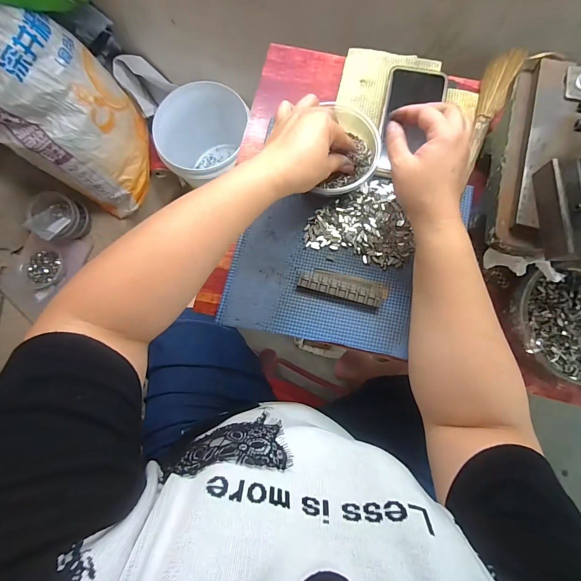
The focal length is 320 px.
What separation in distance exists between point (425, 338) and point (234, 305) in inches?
8.57

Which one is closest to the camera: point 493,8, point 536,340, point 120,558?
point 120,558

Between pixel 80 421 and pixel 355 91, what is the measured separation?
0.480 meters

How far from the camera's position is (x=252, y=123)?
1.460ft

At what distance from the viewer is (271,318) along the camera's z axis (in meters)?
0.385

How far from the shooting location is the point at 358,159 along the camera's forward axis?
1.231 feet

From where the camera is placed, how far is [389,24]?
57.8 centimetres

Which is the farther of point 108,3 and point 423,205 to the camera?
point 108,3

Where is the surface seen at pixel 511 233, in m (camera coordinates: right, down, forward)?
(0.225, -0.058, 0.328)

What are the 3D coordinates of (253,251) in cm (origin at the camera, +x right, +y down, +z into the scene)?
(-4.6, -4.8, 40.3)

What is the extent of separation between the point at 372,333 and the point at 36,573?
326 millimetres

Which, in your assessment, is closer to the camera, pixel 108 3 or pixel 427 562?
pixel 427 562

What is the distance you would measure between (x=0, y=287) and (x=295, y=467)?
1.111 metres

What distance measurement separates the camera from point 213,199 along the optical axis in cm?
28.3

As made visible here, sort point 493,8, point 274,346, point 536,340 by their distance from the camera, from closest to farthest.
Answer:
point 536,340, point 493,8, point 274,346

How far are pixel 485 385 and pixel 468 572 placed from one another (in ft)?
0.494

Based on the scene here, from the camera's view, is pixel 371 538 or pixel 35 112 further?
pixel 35 112

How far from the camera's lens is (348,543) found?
0.220 meters

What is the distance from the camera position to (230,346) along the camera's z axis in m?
0.599

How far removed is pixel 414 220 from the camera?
317 millimetres

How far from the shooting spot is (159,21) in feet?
2.548

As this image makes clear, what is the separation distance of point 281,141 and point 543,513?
378 mm

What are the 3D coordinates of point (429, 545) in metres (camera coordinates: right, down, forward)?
(0.091, 0.167, 0.209)
